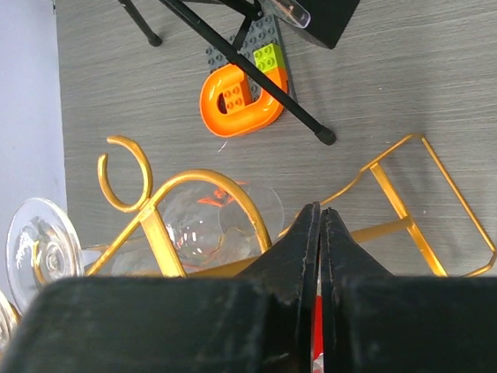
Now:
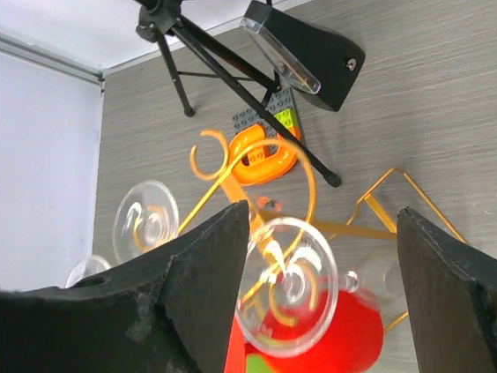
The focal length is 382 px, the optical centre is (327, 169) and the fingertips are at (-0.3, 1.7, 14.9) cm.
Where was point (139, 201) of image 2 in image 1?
[36, 225]
